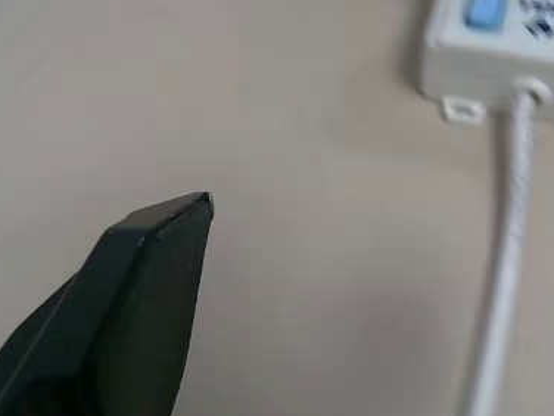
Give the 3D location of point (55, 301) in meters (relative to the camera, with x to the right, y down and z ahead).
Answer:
(-0.025, 0.011, 0.070)

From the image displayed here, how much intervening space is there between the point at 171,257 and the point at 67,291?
0.65 inches

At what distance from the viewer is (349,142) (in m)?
0.22

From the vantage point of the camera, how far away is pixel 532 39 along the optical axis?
186 mm

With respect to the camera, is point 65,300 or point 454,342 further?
point 454,342

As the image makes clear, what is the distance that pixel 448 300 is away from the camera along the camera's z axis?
0.601 feet

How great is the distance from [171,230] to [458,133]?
0.16m

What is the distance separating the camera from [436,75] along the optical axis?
0.680 feet

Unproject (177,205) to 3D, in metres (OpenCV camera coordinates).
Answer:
(-0.016, 0.000, 0.096)

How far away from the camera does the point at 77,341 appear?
65 millimetres

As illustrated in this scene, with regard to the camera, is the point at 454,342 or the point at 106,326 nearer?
the point at 106,326

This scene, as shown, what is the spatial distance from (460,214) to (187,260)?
13.3 centimetres

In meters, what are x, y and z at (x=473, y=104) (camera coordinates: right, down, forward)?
(0.074, -0.039, 0.212)

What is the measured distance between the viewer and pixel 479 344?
174 millimetres

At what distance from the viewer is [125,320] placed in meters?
0.07

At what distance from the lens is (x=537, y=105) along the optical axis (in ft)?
0.66

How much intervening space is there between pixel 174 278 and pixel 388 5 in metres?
0.20

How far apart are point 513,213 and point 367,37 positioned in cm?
9.9

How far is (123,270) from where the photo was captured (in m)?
0.07

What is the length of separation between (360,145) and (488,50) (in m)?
0.06
